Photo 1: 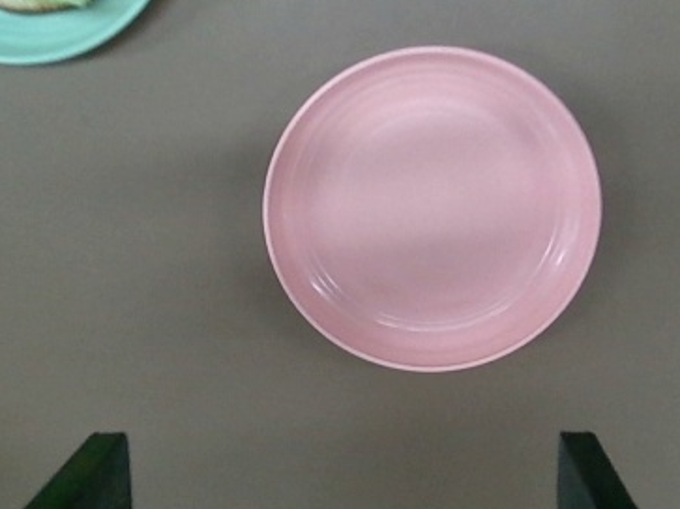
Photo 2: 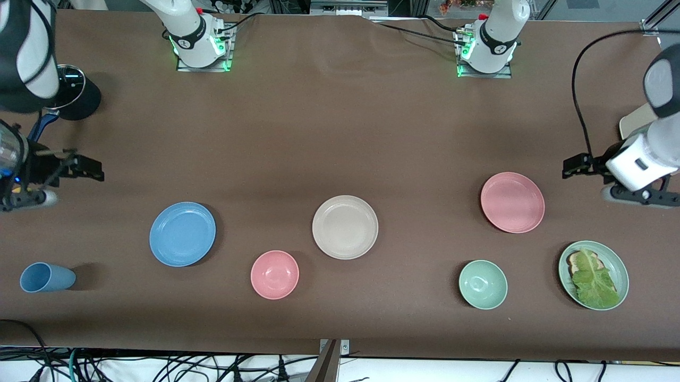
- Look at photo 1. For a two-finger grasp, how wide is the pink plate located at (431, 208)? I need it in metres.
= 0.199
